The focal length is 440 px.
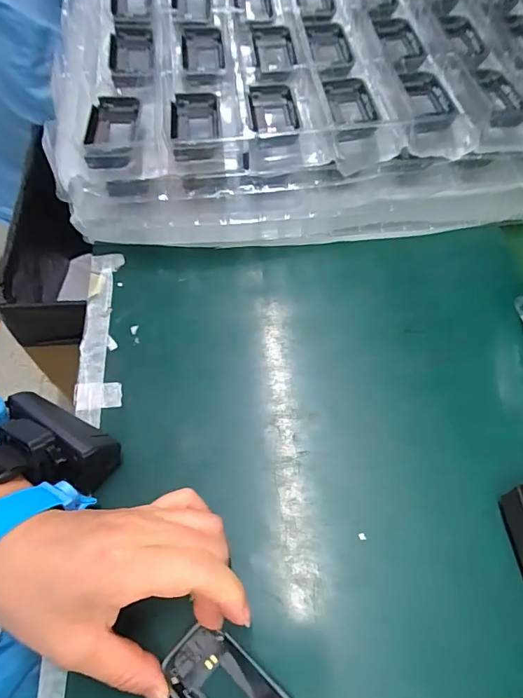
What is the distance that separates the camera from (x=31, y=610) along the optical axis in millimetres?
187

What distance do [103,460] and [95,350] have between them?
9.7cm

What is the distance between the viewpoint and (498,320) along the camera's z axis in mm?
347

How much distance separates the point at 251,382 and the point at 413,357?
124mm

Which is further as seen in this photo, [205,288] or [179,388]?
[205,288]

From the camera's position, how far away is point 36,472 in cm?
25.2

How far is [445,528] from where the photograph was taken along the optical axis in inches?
9.65

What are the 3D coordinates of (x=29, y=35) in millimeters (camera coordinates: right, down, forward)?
(-323, -433, 751)

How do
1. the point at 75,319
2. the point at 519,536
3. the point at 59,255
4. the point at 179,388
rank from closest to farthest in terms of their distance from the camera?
1. the point at 519,536
2. the point at 179,388
3. the point at 75,319
4. the point at 59,255

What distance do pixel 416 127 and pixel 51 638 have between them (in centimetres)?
40.1

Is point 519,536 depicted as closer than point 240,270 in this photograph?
Yes

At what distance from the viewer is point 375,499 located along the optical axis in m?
0.258

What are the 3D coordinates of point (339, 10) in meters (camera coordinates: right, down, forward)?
(0.079, -0.308, 0.464)

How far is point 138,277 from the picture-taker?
0.389 m

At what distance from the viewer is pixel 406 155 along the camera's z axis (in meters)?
0.365

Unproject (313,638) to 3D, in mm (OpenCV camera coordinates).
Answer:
(29, 161, 216)

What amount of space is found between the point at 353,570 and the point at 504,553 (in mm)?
93

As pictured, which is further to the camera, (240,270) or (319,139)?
(240,270)

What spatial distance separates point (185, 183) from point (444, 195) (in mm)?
216

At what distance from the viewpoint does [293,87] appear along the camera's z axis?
16.24 inches

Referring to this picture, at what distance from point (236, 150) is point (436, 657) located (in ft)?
1.209

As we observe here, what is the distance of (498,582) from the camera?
225 mm

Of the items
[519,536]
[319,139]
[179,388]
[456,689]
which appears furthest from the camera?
[319,139]
